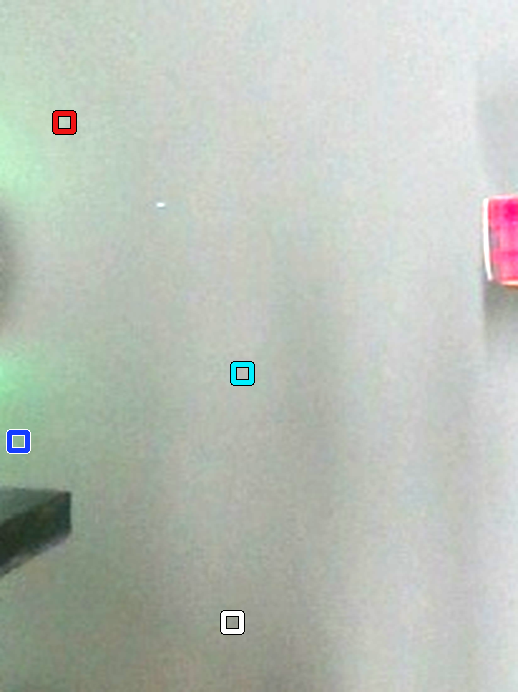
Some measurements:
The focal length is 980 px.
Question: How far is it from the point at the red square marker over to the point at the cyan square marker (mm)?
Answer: around 222 mm

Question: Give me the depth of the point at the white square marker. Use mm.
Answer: around 650 mm

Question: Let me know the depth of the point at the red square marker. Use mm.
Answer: around 690 mm

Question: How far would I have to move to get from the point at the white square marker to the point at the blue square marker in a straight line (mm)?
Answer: around 204 mm

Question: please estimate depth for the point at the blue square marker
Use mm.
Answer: around 725 mm

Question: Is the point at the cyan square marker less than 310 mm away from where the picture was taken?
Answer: no

